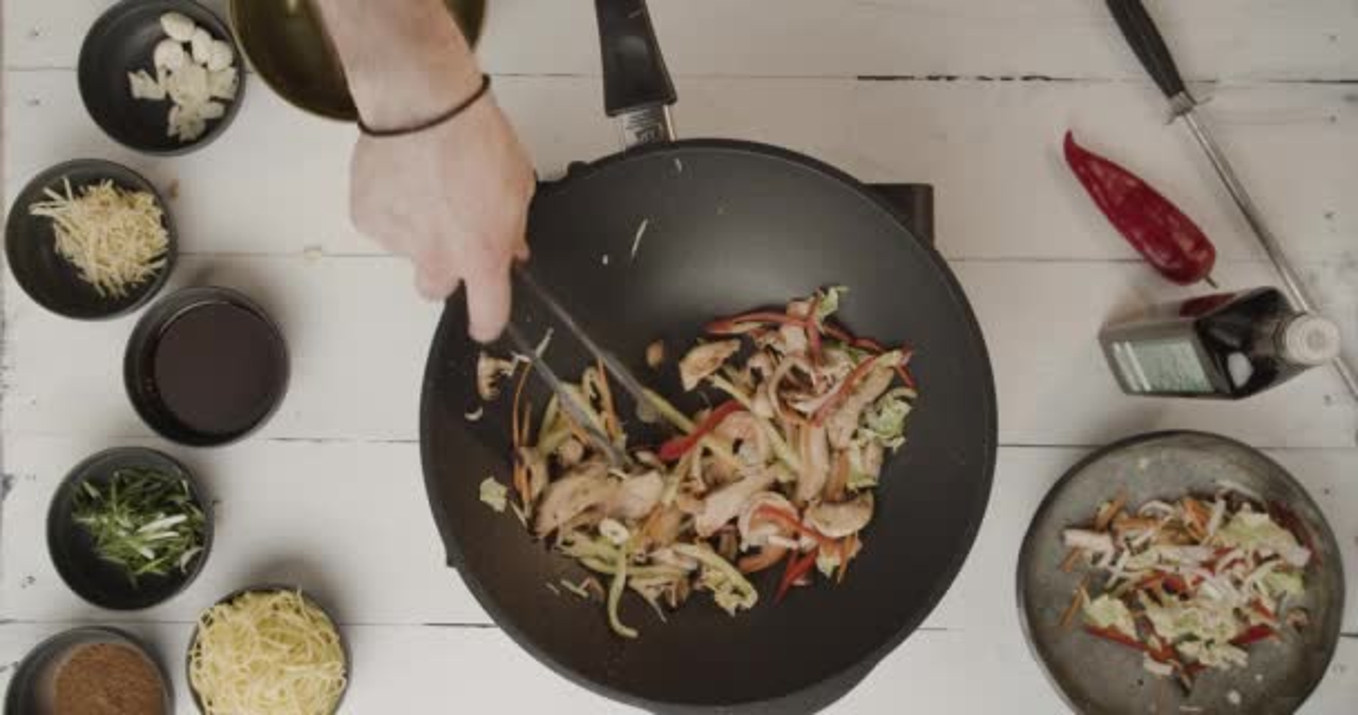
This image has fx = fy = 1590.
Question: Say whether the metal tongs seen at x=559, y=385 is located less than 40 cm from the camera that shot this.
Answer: no

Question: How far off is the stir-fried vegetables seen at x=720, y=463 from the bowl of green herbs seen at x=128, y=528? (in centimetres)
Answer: 34 cm

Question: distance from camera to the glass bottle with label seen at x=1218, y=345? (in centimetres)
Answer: 86 cm

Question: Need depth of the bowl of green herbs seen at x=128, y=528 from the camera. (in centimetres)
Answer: 89 cm

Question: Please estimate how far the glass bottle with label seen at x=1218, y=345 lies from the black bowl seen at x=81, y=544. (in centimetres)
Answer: 65 cm

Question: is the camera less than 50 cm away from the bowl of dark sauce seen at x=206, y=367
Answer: no

